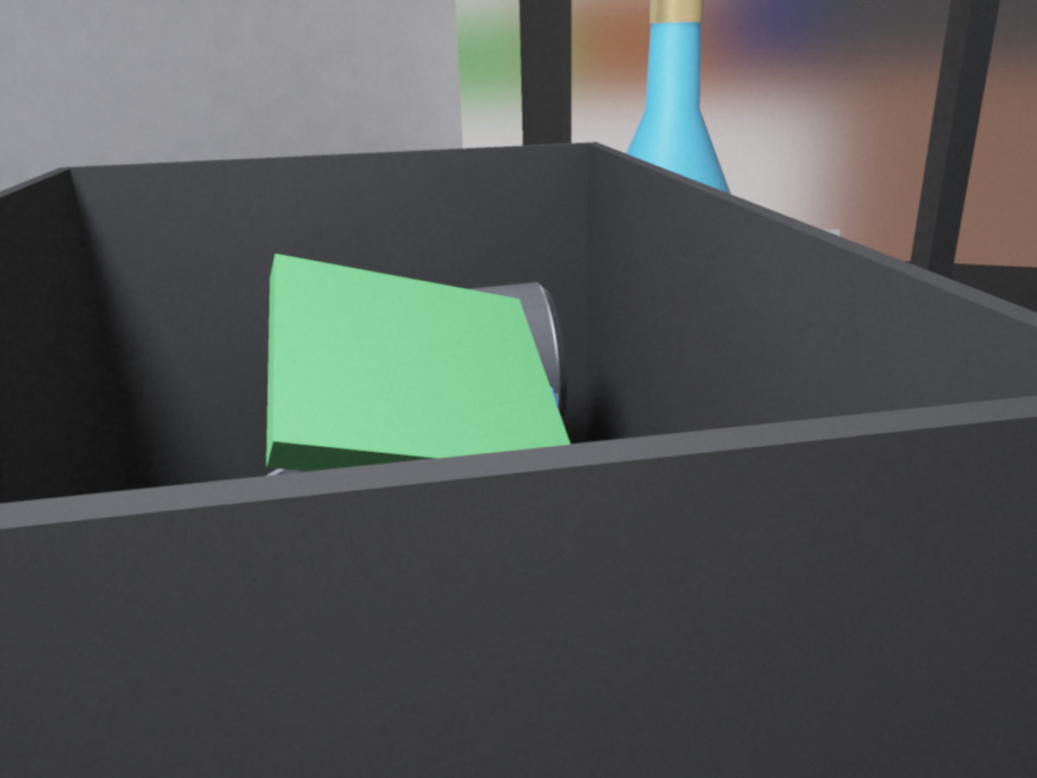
What depth does the camera see the tile at (x=397, y=371) at?
Answer:
25.3 cm
Is the spot at pixel (x=48, y=708) more in the foreground than the spot at pixel (x=932, y=177)?
Answer:
yep
What's the distance to the spot at pixel (x=358, y=142) from the camera position?
Answer:
425.8 cm
Does the spot at pixel (x=183, y=324) or the spot at pixel (x=508, y=717) sit farther from the camera?
Answer:
the spot at pixel (x=183, y=324)
